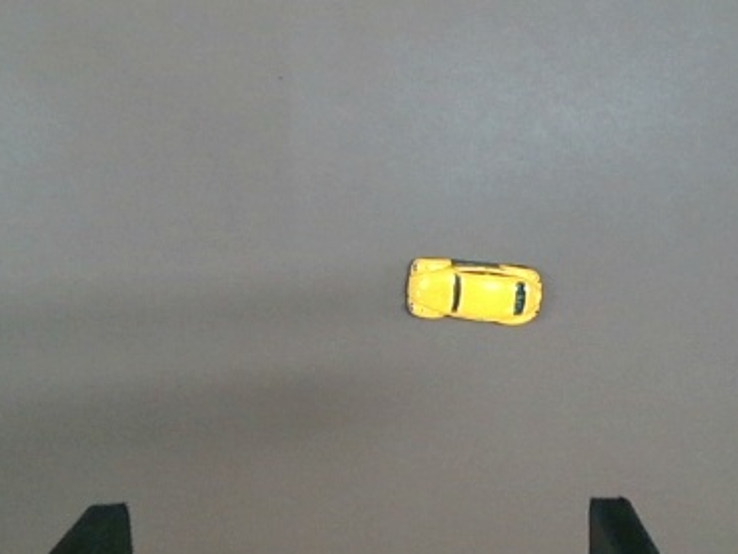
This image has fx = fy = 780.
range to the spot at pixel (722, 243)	0.620 m
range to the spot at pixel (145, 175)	0.646 m
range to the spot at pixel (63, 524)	0.685 m
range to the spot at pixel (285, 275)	0.648 m
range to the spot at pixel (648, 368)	0.637 m
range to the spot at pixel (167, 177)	0.645 m
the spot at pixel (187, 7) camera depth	0.627 m
